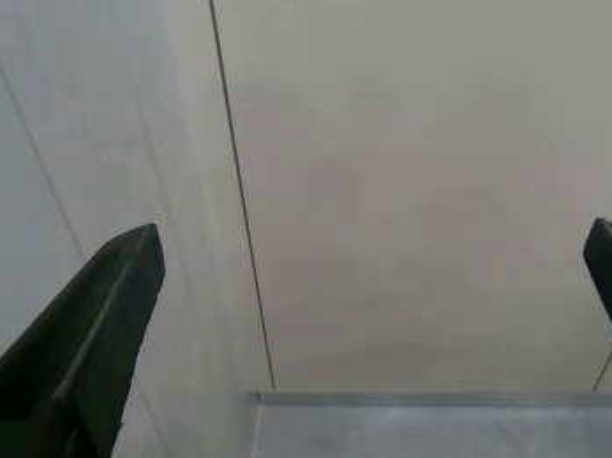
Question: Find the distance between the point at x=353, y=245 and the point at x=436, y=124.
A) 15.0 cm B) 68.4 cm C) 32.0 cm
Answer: A) 15.0 cm

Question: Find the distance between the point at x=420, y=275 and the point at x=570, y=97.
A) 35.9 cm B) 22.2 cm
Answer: B) 22.2 cm

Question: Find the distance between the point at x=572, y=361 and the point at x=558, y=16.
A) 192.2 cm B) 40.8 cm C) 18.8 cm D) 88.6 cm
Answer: B) 40.8 cm

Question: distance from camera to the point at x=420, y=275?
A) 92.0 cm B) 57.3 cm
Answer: B) 57.3 cm

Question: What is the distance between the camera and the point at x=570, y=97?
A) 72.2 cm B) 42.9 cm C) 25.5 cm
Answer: B) 42.9 cm

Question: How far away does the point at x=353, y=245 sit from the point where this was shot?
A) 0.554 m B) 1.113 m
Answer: A) 0.554 m

